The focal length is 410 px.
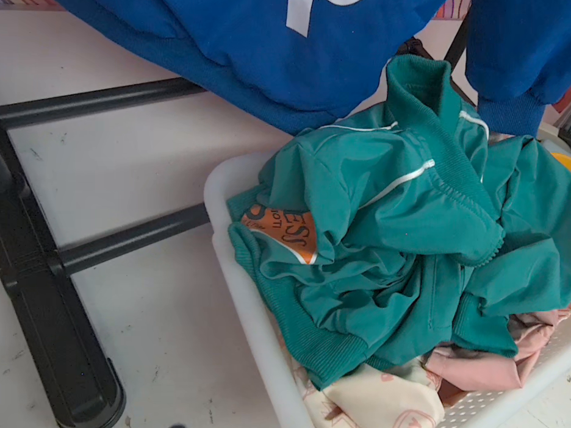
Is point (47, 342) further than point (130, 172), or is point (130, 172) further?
point (130, 172)

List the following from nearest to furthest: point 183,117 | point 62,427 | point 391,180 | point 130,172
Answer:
1. point 391,180
2. point 62,427
3. point 130,172
4. point 183,117

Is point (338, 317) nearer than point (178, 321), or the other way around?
point (338, 317)

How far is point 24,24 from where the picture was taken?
55.7 centimetres

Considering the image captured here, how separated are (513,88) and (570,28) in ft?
0.214

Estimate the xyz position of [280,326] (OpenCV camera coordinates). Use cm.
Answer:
(0.0, 6.8, 27.5)

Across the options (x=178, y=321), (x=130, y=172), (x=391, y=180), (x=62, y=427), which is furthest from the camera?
(x=130, y=172)

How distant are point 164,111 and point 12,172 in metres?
0.161

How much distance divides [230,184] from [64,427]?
0.189 metres

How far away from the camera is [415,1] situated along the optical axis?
0.282 meters

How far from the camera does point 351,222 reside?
28.5cm

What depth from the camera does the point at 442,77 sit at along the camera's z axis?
0.331 meters

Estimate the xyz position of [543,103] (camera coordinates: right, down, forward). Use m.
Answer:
(0.236, -0.096, 0.331)

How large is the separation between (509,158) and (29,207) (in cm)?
42.0

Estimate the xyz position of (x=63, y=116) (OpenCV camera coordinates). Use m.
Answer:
(-0.204, -0.089, 0.467)

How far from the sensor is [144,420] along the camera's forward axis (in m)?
0.343

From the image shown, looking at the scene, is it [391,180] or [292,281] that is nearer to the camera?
[391,180]

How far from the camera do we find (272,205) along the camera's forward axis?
306 millimetres

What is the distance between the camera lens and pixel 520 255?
28.2 cm

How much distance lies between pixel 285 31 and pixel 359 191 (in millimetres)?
151

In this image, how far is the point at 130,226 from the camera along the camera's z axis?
0.431m

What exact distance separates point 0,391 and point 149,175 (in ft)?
0.667

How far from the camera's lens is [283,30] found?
34.1cm
